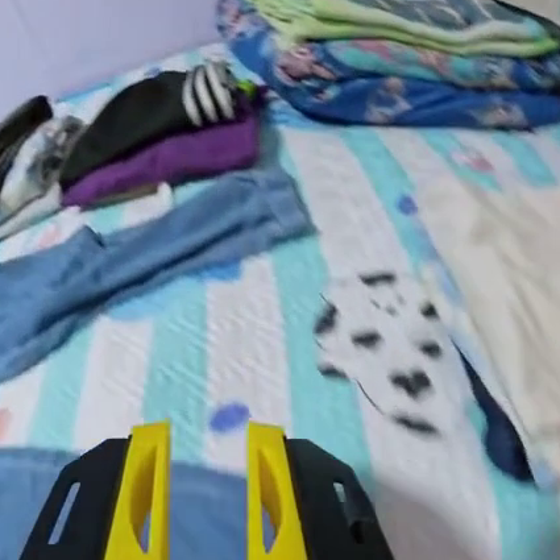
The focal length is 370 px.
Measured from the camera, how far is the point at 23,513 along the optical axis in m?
0.216

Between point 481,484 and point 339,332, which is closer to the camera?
point 481,484

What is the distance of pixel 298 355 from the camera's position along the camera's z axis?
0.321 meters

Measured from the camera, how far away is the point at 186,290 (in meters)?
0.387

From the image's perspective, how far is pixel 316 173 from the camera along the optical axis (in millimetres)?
520

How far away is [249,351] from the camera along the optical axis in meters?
0.326

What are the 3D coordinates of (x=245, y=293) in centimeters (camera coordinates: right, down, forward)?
(-3.4, 1.3, 37.7)

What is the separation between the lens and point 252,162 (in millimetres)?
515

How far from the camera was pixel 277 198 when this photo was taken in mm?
459

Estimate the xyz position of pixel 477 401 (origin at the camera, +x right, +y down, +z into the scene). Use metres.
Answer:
(0.161, 0.082, 0.269)

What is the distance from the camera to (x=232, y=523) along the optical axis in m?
0.214

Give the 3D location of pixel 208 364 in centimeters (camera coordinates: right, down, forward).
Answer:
(-6.2, 7.2, 31.8)

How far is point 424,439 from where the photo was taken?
0.813 feet

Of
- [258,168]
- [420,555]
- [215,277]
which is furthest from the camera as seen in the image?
[258,168]

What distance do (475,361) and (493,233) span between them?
0.372ft

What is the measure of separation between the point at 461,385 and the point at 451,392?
13mm

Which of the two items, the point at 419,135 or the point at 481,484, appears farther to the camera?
the point at 419,135

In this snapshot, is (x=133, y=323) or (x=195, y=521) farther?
(x=133, y=323)

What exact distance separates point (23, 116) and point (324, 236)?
2.081 feet

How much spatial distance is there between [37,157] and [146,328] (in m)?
0.430

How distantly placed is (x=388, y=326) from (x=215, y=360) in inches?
6.26

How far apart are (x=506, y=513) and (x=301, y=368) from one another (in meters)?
0.197

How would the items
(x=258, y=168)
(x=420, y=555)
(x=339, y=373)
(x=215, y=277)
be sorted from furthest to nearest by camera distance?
(x=258, y=168) > (x=215, y=277) > (x=339, y=373) > (x=420, y=555)
